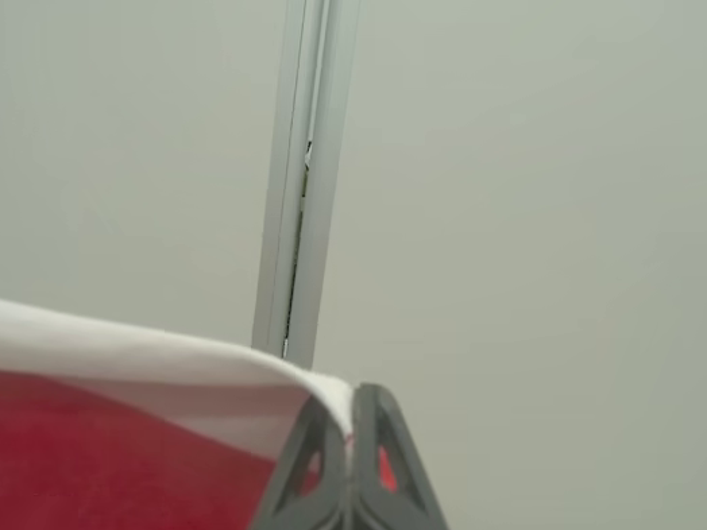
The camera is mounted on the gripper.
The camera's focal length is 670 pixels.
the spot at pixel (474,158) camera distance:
70.4 centimeters
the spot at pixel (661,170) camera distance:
68.3 centimeters
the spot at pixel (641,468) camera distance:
69.2 centimeters
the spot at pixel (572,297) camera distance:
69.6 centimeters
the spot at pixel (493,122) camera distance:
70.1 centimeters
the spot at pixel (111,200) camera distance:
74.7 centimeters
